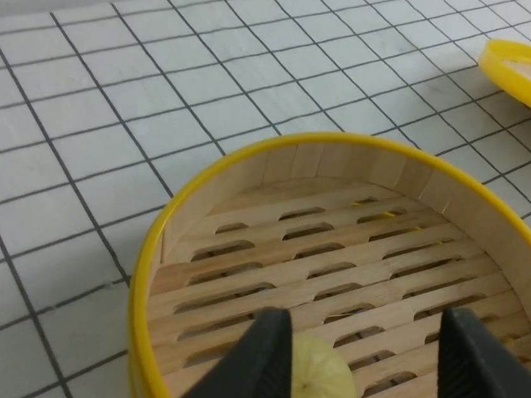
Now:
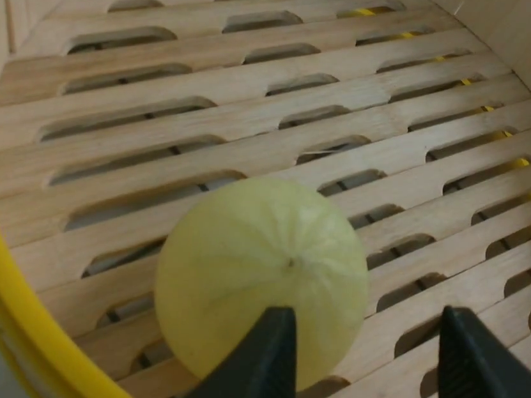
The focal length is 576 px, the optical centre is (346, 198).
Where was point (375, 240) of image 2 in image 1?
[373, 375]
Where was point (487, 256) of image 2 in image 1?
hidden
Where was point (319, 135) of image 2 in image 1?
[339, 304]
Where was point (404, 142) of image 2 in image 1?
[399, 307]
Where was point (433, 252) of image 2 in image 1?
[414, 384]
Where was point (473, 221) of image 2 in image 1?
hidden
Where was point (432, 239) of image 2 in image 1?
[414, 376]
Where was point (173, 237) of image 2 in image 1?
hidden
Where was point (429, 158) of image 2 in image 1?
[416, 317]
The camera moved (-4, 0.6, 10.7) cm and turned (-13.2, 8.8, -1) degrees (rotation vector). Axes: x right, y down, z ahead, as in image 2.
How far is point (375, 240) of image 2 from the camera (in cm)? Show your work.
Same point in image 1: (373, 375)
Lens distortion: small
With the camera's turn undone = (373, 375) rotated by (13.2, -8.8, 1) degrees = (283, 237)
Disparity in x = 283 - 375 = -92 px
Pixels from centre = 283 - 346 = -63 px
Depth = (focal length * move right - pixels from centre * move ahead) / disparity = (576 * (-4) - (-63) * 10.7) / (-92) = (-2304 - (-674.1)) / (-92) = -1629.9 / (-92) = 17.7 cm
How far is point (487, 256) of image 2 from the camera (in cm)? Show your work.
Same point in image 1: hidden, so can't triangulate
Depth by eye ~ 19.6 cm
